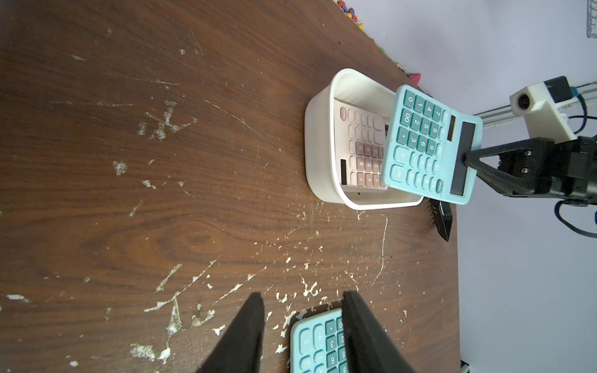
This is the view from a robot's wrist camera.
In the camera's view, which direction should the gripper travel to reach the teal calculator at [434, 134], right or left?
right
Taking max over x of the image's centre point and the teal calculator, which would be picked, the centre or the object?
the object
